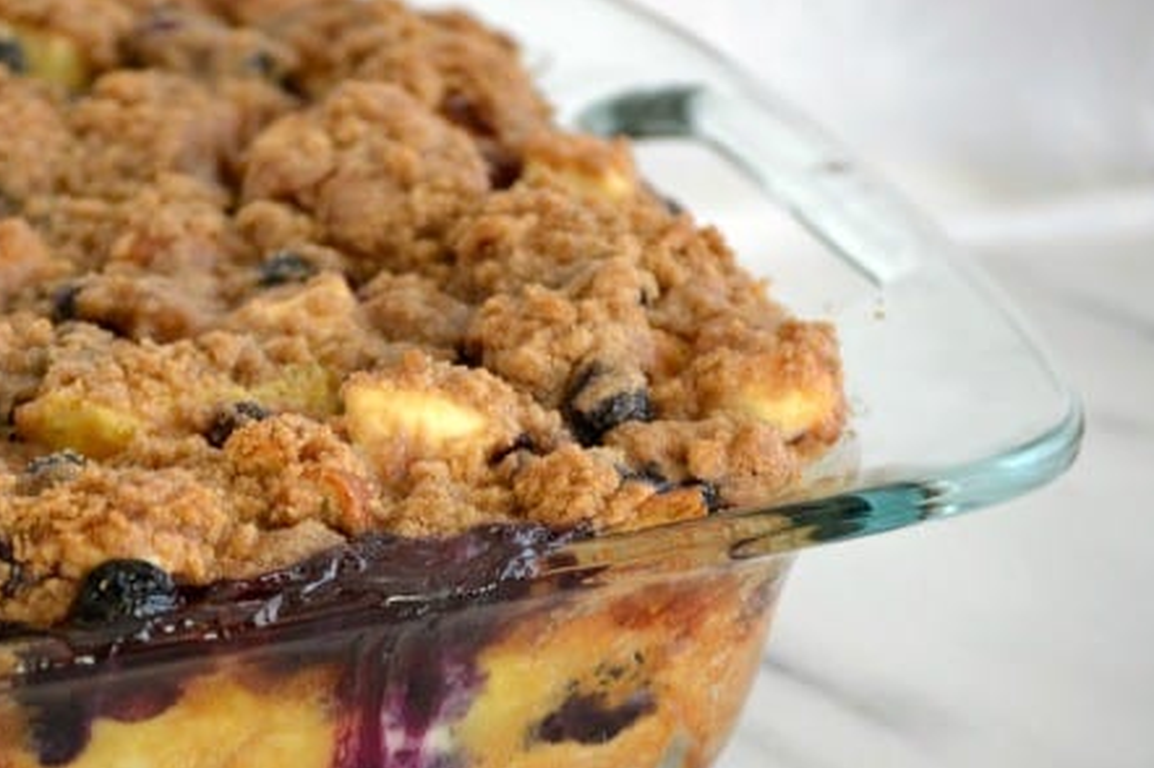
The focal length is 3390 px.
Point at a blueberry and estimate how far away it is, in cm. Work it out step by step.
Location: (593, 719)
Edges: (539, 730), (654, 706)
Apparent size = √((654 - 539)² + (730 - 706)²) = 117 px
Actual size ≈ 1.8 cm
Distance = focal length · actual size / apparent size = 3390 · 1.8 / 117 = 52.2 cm
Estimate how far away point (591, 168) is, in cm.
59.4
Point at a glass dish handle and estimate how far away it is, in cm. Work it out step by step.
Location: (873, 257)
Edges: (711, 84), (998, 497)
Apparent size = √((998 - 711)² + (497 - 84)²) = 503 px
Actual size ≈ 9.0 cm
Distance = focal length · actual size / apparent size = 3390 · 9.0 / 503 = 60.7 cm
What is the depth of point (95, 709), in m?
0.480
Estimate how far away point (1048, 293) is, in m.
0.772
